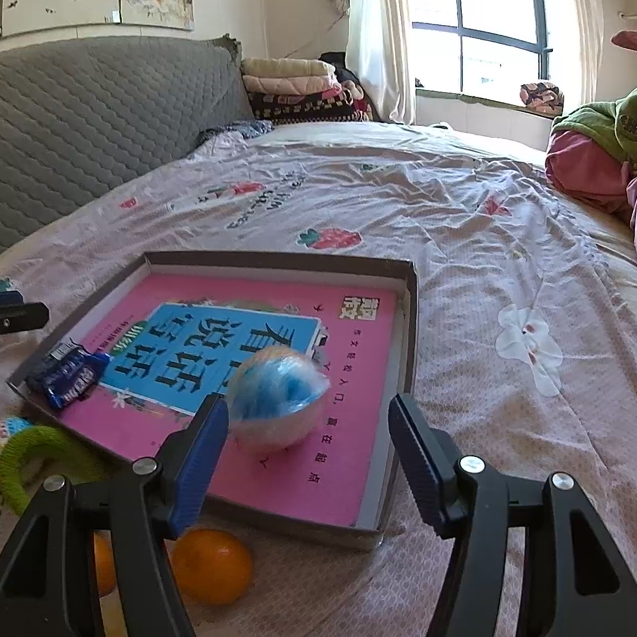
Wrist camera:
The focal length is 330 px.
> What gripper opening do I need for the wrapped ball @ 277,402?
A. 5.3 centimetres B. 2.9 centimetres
A
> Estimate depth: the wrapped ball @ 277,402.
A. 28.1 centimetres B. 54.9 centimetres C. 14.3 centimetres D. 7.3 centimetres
C
